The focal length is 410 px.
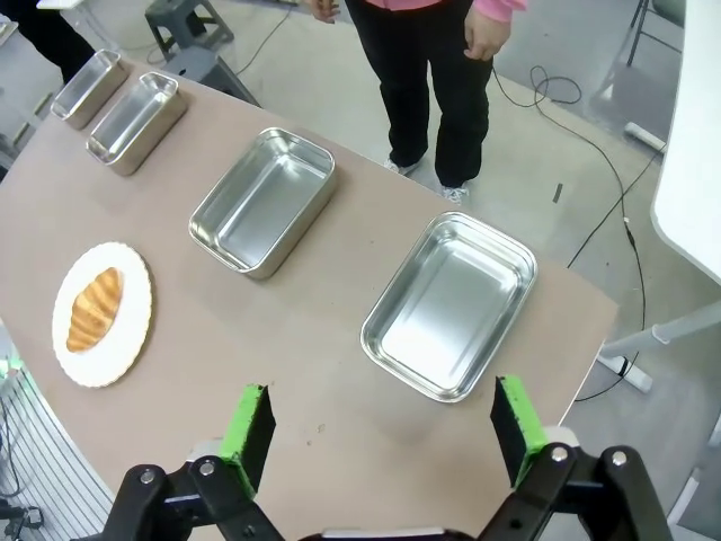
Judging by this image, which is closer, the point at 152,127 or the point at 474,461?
the point at 474,461

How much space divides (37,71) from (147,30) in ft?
4.22

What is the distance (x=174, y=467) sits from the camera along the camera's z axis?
44.7 centimetres

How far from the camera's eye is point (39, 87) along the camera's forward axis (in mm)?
2286

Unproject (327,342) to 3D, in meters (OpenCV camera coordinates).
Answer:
(-0.039, 0.073, 0.467)

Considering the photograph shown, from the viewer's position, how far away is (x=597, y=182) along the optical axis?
4.575 feet

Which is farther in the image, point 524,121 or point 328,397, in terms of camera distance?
point 524,121

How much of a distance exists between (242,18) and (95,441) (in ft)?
8.04

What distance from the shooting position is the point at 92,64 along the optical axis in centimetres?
68.9

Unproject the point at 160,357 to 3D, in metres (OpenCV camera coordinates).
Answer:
(-0.270, 0.106, 0.495)

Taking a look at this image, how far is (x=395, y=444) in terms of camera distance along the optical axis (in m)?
0.42

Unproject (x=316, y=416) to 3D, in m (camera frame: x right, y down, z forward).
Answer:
(-0.051, 0.156, 0.443)

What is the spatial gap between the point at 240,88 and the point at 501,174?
1.10 m

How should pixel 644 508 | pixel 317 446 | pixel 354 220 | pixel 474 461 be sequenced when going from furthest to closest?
pixel 354 220
pixel 317 446
pixel 474 461
pixel 644 508

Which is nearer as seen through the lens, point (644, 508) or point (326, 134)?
point (644, 508)

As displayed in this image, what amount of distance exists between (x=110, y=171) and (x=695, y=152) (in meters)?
0.99

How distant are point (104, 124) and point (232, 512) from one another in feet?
2.47

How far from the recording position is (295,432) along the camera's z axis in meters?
0.44

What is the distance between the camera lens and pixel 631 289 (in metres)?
1.25

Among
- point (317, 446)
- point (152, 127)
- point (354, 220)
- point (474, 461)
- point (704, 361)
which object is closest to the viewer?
point (474, 461)

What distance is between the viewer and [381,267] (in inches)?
19.06

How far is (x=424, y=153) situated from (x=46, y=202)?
1285 mm

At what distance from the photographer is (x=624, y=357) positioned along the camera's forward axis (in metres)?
1.15
